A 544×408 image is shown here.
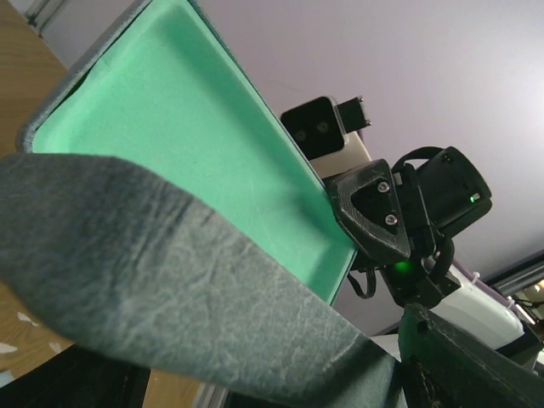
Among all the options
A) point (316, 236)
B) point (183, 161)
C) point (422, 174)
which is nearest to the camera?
point (183, 161)

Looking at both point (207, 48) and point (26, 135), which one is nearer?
point (26, 135)

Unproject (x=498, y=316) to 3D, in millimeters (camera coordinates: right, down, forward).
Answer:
(280, 134, 406)

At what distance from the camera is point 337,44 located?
61.2 centimetres

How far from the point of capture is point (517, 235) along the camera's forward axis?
0.695m

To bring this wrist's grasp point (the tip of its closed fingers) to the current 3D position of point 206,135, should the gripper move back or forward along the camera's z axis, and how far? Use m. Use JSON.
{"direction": "forward", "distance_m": 0.026}

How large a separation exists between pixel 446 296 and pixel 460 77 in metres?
0.441

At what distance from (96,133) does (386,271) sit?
0.295m

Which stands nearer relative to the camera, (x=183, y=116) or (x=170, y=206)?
(x=170, y=206)

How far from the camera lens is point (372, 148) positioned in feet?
2.182

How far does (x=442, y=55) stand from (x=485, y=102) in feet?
0.393

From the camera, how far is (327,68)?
62.8 centimetres

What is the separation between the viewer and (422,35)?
0.585 m

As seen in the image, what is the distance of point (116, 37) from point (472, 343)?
0.362 feet

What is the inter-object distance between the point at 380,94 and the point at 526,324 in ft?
1.430

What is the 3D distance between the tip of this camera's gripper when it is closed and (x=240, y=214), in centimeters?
5.2

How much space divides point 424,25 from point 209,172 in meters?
0.622

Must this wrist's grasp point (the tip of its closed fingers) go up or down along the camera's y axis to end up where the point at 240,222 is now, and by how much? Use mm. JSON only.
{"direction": "up", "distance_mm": 28}

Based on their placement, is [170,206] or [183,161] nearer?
[170,206]

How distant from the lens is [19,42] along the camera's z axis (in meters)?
0.561

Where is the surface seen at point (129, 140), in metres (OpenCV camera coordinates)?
(-0.043, -0.020, 0.101)

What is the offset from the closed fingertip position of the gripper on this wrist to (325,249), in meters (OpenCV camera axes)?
(0.028, -0.012, 0.082)

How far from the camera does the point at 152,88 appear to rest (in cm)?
10.3

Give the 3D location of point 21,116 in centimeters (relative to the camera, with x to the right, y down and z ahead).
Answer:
(-35.6, -13.0, 47.1)

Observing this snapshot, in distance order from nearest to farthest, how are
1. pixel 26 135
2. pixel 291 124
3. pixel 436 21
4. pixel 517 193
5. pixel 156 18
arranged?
pixel 26 135, pixel 156 18, pixel 291 124, pixel 436 21, pixel 517 193

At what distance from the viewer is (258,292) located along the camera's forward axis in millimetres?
65

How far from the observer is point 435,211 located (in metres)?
0.284
